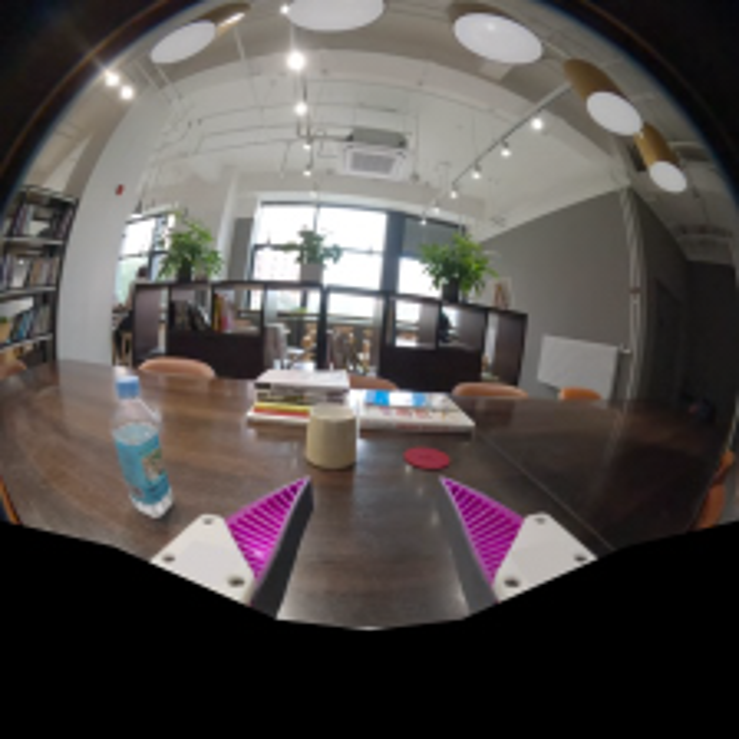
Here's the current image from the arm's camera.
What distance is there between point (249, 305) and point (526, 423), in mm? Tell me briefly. The vector from point (249, 305) to point (526, 423) has a length of 6393 mm.
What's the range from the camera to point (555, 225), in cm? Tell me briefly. The distance between the lens and point (555, 225) is 336.6 cm.
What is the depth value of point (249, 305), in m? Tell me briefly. Point (249, 305) has a depth from the camera of 6.047 m.
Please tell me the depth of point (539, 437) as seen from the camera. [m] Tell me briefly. Looking through the camera, point (539, 437) is about 0.648 m away.
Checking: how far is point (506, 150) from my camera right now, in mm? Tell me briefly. The camera sees point (506, 150) at a depth of 1915 mm.
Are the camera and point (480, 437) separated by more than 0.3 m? yes
